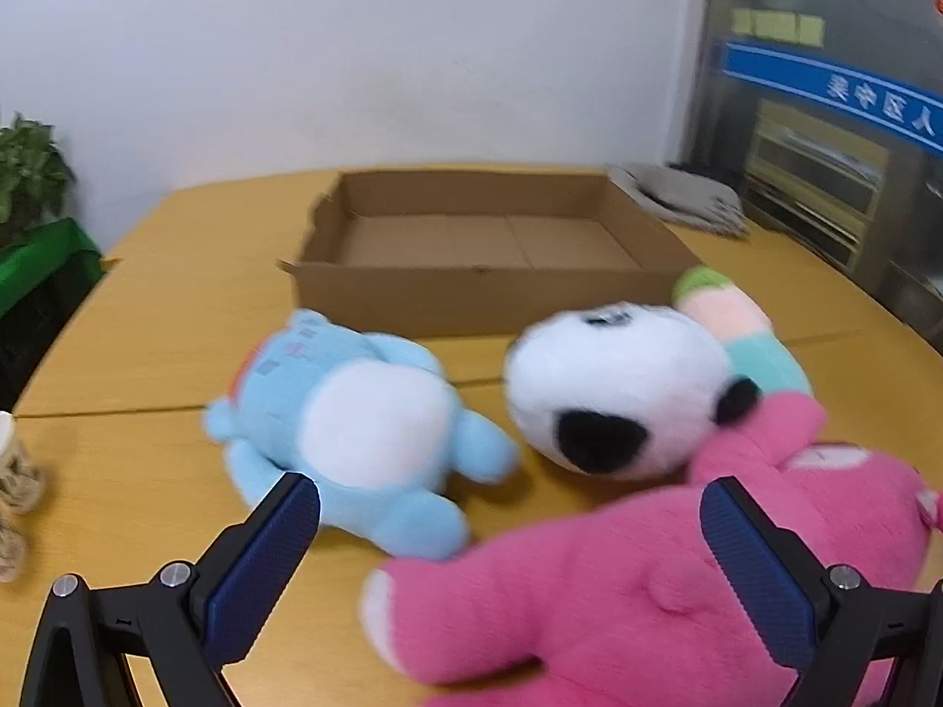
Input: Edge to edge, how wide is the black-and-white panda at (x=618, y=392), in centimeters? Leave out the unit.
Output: 14.1
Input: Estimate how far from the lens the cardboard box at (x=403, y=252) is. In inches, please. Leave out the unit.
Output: 24.9
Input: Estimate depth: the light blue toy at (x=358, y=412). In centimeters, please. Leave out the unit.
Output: 27.8
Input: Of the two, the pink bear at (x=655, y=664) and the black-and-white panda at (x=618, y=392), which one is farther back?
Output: black-and-white panda
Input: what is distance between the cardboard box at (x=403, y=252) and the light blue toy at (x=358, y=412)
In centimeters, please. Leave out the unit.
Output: 39.8
